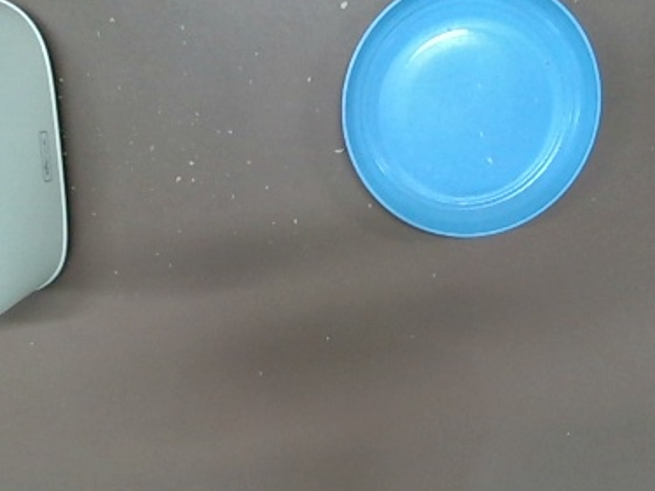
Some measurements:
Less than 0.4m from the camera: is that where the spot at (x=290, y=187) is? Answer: No
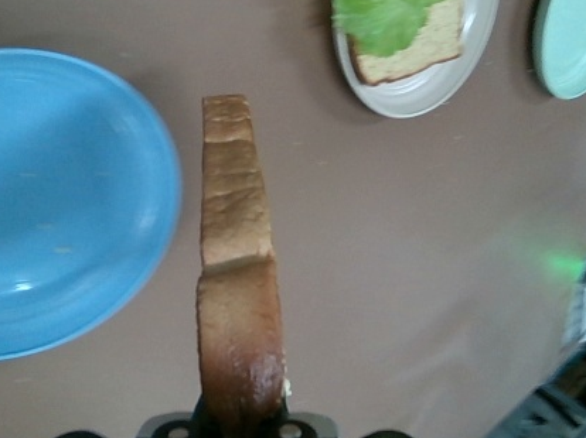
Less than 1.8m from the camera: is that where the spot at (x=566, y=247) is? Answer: Yes
